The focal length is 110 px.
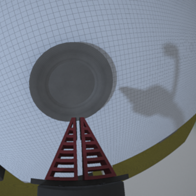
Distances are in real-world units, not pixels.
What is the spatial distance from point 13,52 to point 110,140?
0.355m

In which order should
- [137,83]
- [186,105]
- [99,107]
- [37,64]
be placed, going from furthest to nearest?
[186,105], [137,83], [99,107], [37,64]

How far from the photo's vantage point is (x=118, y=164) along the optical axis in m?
2.434

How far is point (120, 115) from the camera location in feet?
1.012

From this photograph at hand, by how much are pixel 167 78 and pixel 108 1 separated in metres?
0.275

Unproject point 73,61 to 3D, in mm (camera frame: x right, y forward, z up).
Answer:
(-44, 198, 68)

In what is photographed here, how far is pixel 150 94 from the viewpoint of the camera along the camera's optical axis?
31.6 centimetres

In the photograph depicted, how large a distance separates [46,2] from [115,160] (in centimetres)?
55.8

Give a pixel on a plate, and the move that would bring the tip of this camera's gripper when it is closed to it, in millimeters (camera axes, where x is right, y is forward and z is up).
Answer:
(70,81), offset (-27, 75, 58)

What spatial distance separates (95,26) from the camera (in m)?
0.186

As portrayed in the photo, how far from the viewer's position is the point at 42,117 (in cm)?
23.2

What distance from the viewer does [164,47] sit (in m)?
0.263

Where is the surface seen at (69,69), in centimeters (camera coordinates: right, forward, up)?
(-5.1, 20.3, 5.3)

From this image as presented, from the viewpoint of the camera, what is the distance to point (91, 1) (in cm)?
15.9

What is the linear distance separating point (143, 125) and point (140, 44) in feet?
0.864

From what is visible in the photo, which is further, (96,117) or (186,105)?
(186,105)

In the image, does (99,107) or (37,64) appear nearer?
(37,64)

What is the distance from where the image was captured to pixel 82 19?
17.2 cm
